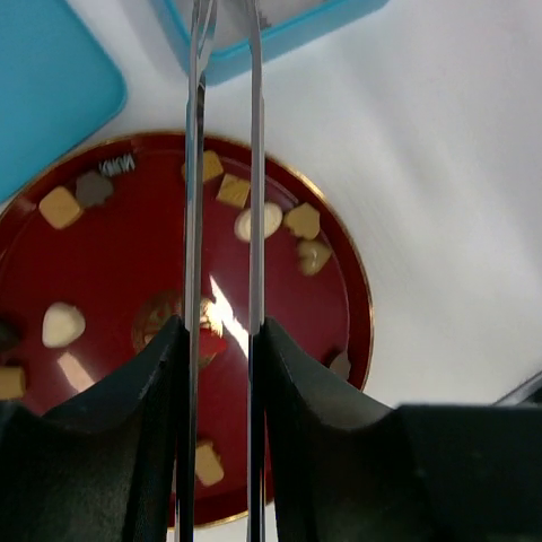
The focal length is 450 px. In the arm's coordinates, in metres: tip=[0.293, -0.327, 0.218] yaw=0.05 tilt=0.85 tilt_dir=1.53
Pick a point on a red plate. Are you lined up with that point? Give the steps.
Red plate: at (113, 264)
Going straight down, the gripper lands at: (196, 287)
Gap right in the picture ≈ -0.064 m
Gap up in the picture ≈ 0.017 m
Picture right, in the arm's axes = (cos(yaw), sin(yaw)) = (cos(0.05), sin(0.05)) = (0.999, 0.050)
Picture up, in the arm's axes = (-sin(yaw), cos(yaw)) = (-0.050, 0.999)
Move = gap right × picture right + gap up × picture up = -0.064 × (0.999, 0.050) + 0.017 × (-0.050, 0.999) = (-0.065, 0.014) m
Target = tip + move = (0.293, -0.327) + (-0.065, 0.014) = (0.228, -0.313) m
Distance to move = √((-0.065)² + 0.014²) = 0.066 m
Lined up (within 0.02 m)? 0.066 ≥ 0.02, so no
